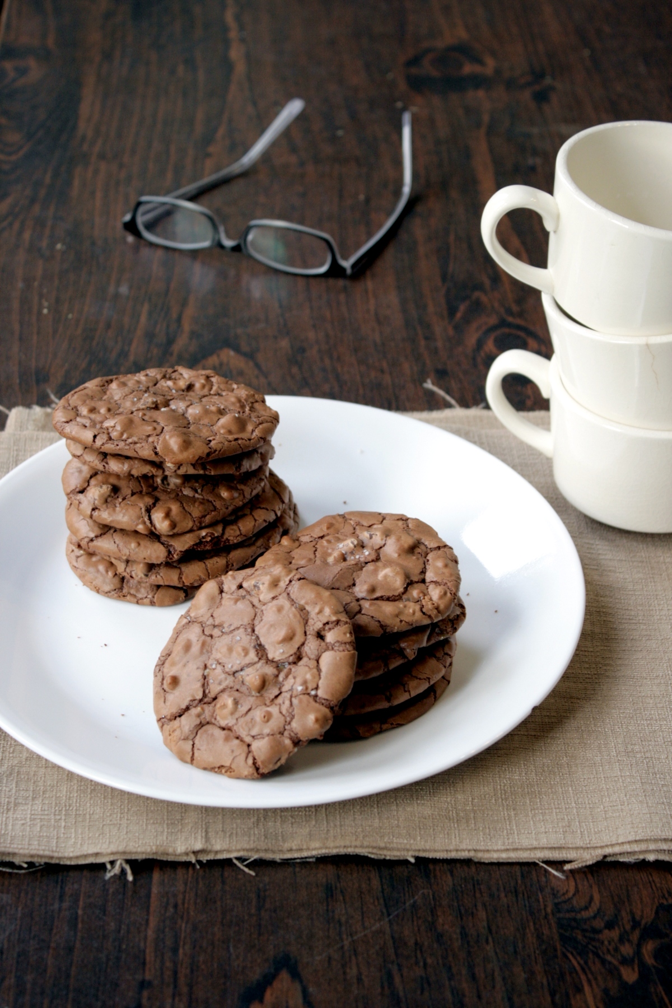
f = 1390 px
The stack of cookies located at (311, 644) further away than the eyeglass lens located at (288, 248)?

No

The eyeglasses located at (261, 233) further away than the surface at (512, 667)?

Yes

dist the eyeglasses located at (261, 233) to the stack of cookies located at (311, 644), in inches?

13.6 in

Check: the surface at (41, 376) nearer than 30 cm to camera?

No

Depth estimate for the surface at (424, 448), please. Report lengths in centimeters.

58.8 cm

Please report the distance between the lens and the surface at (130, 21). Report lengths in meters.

0.908 m

